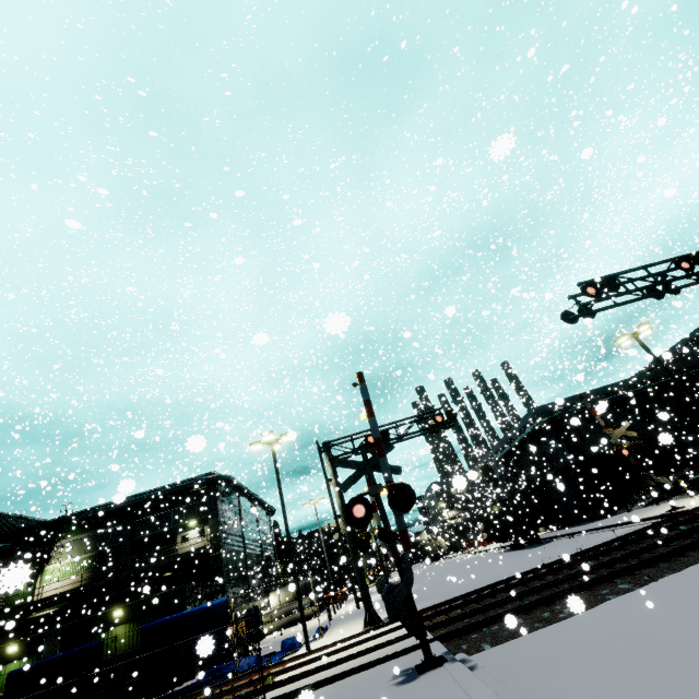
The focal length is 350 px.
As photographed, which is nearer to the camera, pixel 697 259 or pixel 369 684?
pixel 369 684

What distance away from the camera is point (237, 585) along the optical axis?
34.3 meters

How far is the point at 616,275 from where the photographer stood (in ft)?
45.2

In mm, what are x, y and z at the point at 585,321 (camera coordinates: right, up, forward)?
(6036, 711, 8922)

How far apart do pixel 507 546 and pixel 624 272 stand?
38095mm

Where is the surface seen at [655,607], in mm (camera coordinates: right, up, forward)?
(6454, -5442, 7363)

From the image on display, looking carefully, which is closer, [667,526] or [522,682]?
[522,682]

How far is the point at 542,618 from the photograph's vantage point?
29.6 feet

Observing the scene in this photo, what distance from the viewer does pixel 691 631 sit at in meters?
5.80

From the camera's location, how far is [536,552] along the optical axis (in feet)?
84.7

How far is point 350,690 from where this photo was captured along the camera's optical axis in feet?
26.1

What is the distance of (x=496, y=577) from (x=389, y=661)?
555 inches

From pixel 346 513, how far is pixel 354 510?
8.5 inches

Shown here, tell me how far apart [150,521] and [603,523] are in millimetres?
39276

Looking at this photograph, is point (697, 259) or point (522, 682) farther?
point (697, 259)

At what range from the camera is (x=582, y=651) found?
6.51 m

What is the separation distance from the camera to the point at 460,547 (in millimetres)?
76188

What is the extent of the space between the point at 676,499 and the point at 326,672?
28.5 meters

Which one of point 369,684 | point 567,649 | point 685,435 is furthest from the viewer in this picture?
point 685,435

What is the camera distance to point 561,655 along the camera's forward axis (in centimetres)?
662

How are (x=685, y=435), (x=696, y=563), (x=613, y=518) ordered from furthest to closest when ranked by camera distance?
(x=685, y=435), (x=613, y=518), (x=696, y=563)

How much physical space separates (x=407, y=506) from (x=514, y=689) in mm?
3877

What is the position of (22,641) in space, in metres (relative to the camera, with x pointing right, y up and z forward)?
(-21.37, -19.08, 22.83)
